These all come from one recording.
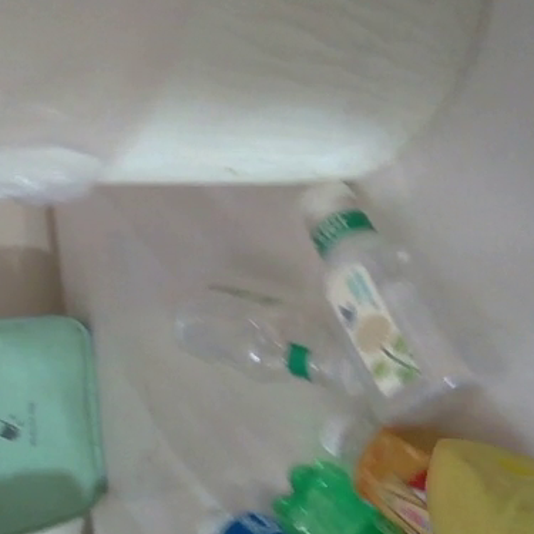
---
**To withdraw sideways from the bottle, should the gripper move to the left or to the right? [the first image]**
Left.

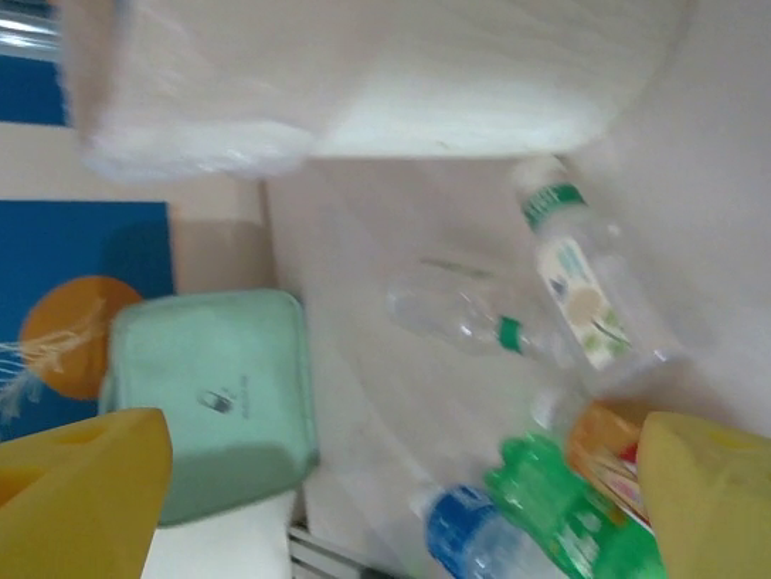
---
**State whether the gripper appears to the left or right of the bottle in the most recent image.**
Left.

